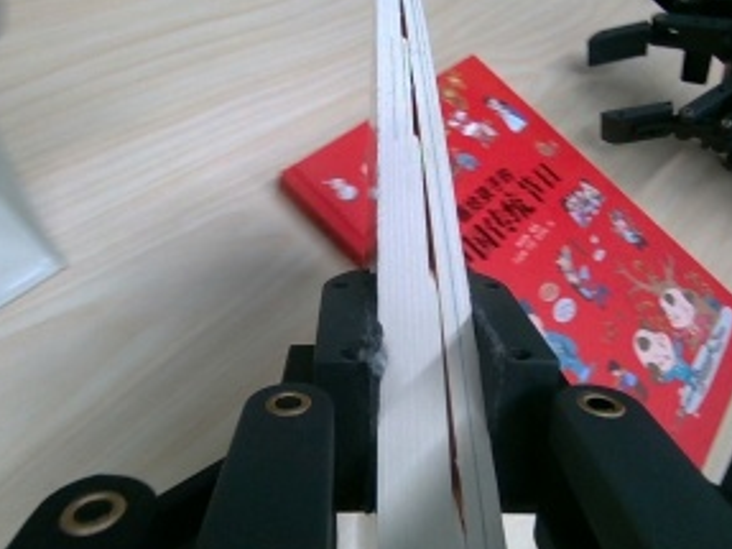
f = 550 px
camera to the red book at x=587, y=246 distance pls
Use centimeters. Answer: About 31.1 centimeters
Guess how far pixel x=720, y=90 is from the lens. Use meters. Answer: About 0.330 meters
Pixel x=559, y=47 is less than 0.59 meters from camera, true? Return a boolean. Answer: True
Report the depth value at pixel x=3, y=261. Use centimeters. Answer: About 21.3 centimeters
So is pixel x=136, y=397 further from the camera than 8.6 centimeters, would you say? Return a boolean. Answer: True
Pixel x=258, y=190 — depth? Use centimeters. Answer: About 26.8 centimeters
